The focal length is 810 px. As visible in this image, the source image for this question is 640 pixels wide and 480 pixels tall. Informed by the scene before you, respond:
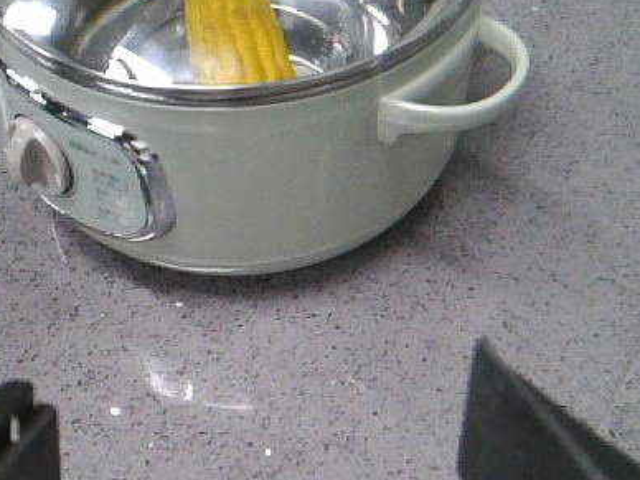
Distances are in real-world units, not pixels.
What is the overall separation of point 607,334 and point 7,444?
1.191ft

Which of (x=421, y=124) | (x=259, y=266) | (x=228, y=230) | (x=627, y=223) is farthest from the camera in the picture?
(x=627, y=223)

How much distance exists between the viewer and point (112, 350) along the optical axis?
39.3 cm

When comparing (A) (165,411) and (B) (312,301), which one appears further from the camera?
(B) (312,301)

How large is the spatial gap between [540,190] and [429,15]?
15.9 cm

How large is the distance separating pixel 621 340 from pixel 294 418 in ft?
0.531

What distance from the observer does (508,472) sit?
0.331 ft

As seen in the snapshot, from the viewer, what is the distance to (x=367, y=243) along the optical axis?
439 mm

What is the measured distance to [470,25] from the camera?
1.166 ft

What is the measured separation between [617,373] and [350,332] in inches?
4.86

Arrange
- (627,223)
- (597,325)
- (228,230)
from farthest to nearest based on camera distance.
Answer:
(627,223), (597,325), (228,230)

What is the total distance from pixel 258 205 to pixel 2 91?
127mm

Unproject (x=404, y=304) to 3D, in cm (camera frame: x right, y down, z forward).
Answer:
(4.2, 3.2, 41.7)

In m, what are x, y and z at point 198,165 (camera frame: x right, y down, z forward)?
(-0.050, -0.030, 0.329)

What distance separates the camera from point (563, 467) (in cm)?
8.9

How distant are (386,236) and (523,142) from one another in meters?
0.110

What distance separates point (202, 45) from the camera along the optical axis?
1.312 feet

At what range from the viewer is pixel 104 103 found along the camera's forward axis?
0.317 meters

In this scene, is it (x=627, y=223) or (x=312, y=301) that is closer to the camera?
(x=312, y=301)

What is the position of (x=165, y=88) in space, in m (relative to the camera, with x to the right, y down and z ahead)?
(-0.059, -0.058, 0.303)

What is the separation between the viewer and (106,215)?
0.356 m

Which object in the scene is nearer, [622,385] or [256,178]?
[256,178]

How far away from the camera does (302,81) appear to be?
308 millimetres
